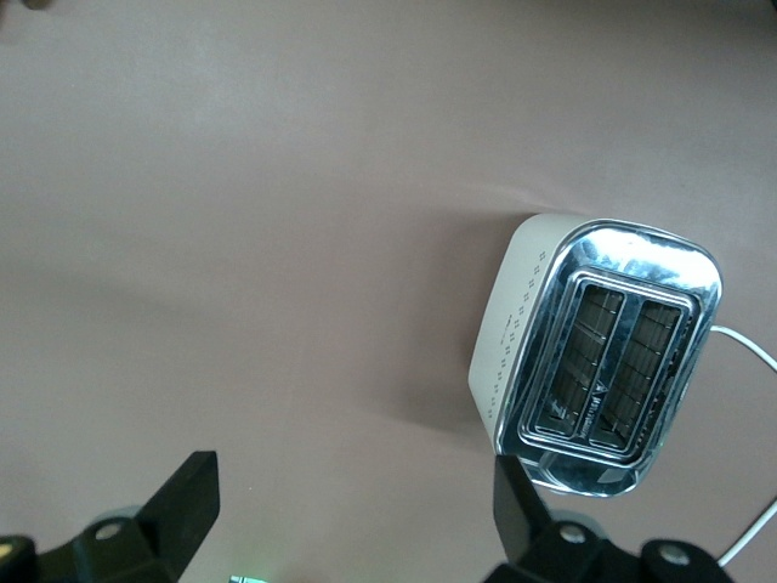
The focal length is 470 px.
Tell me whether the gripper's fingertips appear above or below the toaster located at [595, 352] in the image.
below
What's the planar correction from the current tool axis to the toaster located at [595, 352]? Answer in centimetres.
right: 19.6 centimetres, then down: 2.3 centimetres
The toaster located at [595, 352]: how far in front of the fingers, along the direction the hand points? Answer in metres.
0.253 metres
